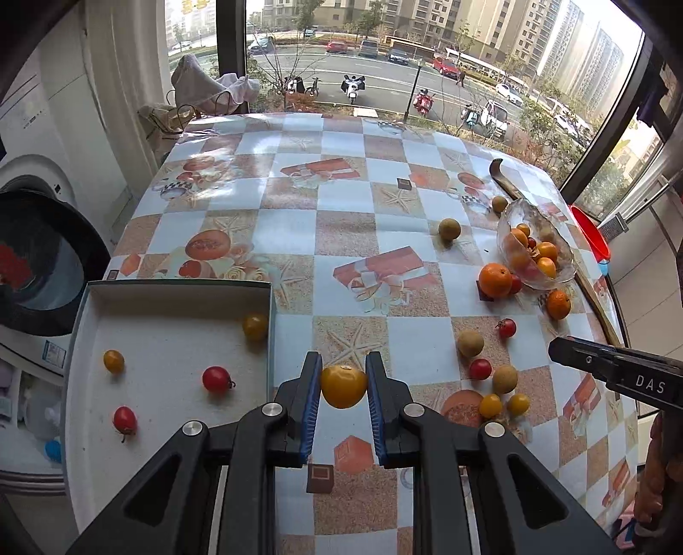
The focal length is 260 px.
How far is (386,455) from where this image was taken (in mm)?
65

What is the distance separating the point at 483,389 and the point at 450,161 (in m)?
0.36

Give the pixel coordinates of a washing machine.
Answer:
(39, 260)

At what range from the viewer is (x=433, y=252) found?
11.02 inches

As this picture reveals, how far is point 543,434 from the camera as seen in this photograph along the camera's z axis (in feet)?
0.62

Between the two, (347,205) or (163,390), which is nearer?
(163,390)

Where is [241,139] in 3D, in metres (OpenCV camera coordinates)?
(-0.166, -0.247, 0.350)

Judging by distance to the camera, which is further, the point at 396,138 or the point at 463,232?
the point at 396,138

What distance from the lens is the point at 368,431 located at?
186mm

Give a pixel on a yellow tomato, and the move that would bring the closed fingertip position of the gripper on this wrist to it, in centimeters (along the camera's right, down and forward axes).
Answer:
[344,387], offset (0.0, 0.6, -2.3)

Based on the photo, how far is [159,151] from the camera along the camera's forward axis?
2.205 ft

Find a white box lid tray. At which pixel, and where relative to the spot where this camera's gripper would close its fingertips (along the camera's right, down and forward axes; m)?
(170, 307), offset (-0.163, -0.021, 0.079)

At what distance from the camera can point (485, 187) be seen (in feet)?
1.20

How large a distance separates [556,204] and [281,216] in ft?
1.72

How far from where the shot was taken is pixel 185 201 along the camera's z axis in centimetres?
27.8

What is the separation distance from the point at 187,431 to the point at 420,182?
376 millimetres

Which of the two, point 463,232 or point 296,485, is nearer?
point 296,485

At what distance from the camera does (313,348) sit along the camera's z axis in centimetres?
21.5

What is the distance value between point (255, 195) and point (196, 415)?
9.73 inches

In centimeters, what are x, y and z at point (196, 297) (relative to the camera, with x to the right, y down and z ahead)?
(-13.1, 0.5, 20.7)
